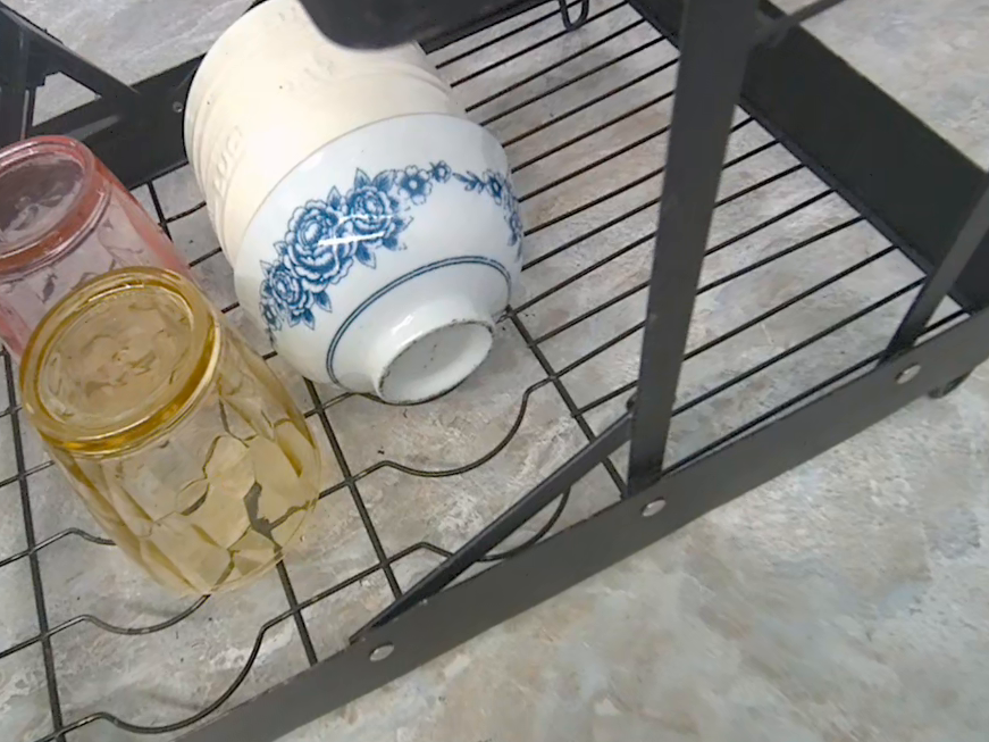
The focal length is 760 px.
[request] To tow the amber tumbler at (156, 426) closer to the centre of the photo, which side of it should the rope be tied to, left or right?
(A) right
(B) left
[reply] A
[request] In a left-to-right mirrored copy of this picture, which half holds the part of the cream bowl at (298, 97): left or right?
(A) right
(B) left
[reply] A
